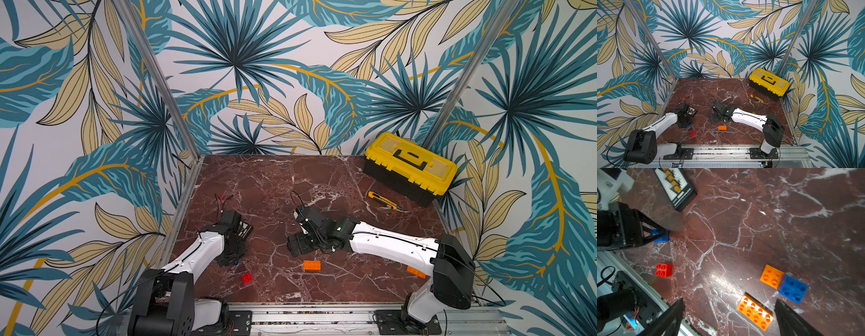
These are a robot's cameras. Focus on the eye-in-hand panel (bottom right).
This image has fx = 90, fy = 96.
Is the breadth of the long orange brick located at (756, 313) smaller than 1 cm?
no
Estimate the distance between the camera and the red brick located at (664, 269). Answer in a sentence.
It's 23.9 cm away.
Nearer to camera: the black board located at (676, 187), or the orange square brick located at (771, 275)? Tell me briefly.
Looks like the orange square brick.
